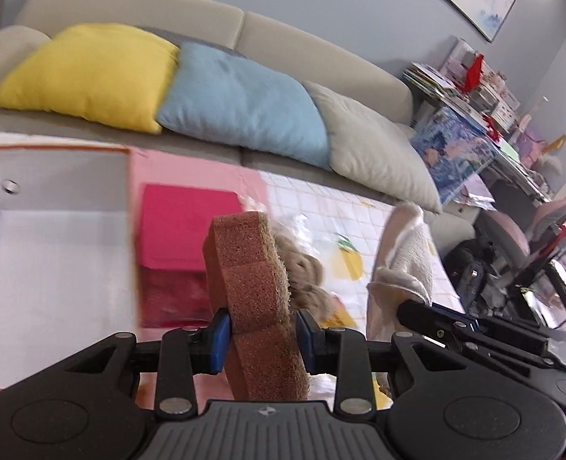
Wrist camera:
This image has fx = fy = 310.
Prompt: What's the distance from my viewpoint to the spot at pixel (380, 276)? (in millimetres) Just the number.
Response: 187

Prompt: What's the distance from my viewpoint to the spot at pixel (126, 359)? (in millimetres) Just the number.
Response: 74

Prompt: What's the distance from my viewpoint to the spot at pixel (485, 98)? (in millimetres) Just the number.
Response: 1397

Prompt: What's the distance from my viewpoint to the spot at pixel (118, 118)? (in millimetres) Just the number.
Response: 511

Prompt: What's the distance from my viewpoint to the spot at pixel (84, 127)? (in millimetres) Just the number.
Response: 505

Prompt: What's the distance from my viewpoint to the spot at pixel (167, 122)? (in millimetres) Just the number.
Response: 551

